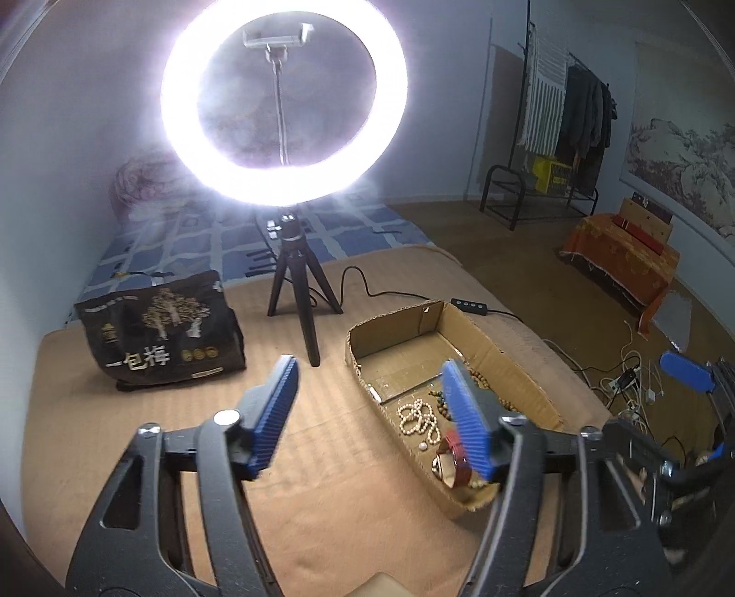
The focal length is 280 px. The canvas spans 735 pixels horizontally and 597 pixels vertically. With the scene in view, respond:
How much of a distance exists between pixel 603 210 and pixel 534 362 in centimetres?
288.3

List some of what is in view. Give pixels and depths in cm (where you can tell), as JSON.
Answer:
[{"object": "shallow cardboard box", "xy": [516, 370], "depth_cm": 31.5}, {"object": "red-strapped watch", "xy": [459, 464], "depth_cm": 21.7}, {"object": "white pearl strand", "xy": [415, 416]}, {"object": "black printed bag", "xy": [161, 331], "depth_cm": 29.0}, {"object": "black tripod", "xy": [302, 295], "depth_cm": 36.1}]

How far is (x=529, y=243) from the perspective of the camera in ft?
5.078

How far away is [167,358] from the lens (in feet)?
0.988

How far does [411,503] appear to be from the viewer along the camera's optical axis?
0.232 metres

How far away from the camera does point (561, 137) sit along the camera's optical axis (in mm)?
1586

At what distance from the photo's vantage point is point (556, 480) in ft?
0.768

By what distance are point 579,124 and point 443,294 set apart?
2041 millimetres

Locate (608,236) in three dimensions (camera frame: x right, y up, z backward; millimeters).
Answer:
(1298, 289, -1099)

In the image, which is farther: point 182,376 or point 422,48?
point 422,48

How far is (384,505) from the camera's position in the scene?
230mm

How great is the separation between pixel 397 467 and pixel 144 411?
341mm

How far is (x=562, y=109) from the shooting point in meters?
1.386

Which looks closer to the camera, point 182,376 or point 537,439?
point 537,439

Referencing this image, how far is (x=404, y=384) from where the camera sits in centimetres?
35.4

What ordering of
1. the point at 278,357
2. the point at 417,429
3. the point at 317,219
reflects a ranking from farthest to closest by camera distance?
the point at 317,219, the point at 278,357, the point at 417,429

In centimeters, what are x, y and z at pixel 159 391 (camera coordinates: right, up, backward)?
(-29.7, -14.6, -30.3)

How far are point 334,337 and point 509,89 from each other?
2316mm
